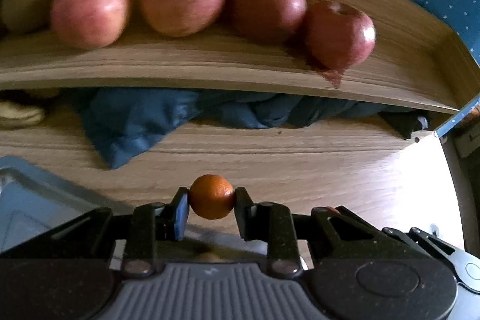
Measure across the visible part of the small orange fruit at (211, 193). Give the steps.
Real size ≈ 2.7 cm
Endpoints: (211, 174), (211, 219)
Size in the image = 219 − 174 = 45 px
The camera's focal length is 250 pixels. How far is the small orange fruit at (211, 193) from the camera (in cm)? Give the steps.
Distance = focal length × real size ÷ size in the image = 250 × 2.7 ÷ 45 = 15.0 cm
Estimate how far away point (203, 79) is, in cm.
18.5
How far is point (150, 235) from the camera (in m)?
0.07
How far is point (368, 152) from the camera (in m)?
0.27
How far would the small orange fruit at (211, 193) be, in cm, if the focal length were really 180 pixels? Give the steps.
Distance = focal length × real size ÷ size in the image = 180 × 2.7 ÷ 45 = 10.8 cm
